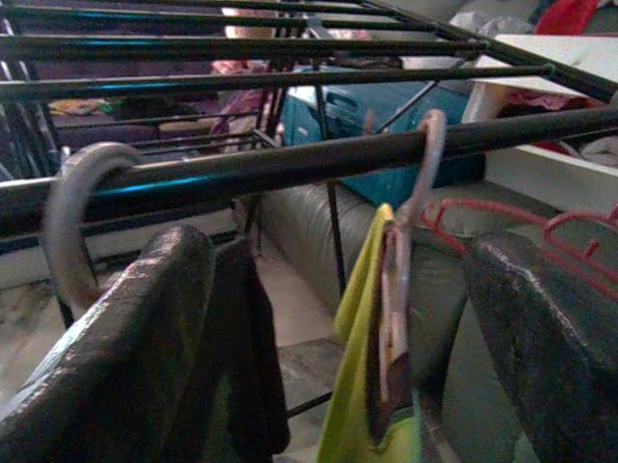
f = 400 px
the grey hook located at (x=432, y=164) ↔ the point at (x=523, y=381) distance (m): 0.122
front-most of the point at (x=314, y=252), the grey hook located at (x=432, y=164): grey hook located at (x=432, y=164)
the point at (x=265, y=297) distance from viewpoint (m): 0.394
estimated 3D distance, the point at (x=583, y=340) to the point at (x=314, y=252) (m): 0.997
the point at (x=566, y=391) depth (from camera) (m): 0.063
